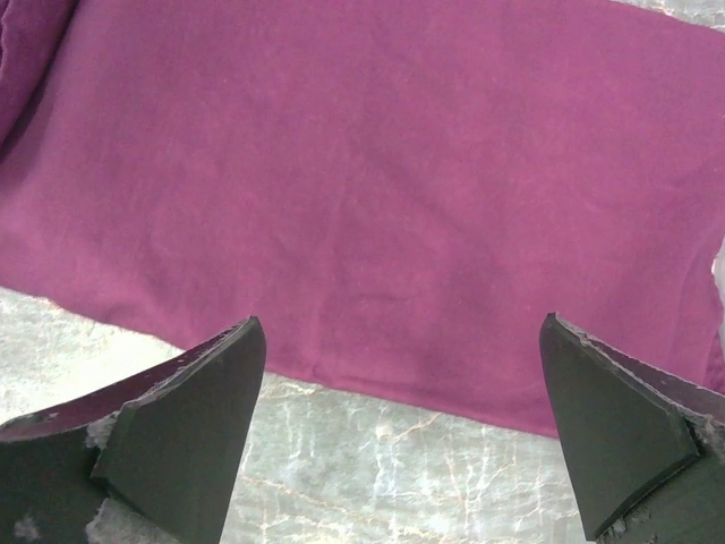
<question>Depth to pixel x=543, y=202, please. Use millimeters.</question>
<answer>316 millimeters, roughly.</answer>
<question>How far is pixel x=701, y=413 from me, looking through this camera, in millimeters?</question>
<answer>That's 73 millimeters.</answer>
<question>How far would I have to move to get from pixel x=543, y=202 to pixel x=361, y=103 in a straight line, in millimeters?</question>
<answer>~136 millimeters</answer>
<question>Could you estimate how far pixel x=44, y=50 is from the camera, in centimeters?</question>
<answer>I'd say 27.1 centimeters.</answer>
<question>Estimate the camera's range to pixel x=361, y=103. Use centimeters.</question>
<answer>Close to 32.4 centimeters.</answer>
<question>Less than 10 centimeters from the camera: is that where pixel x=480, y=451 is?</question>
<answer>No</answer>
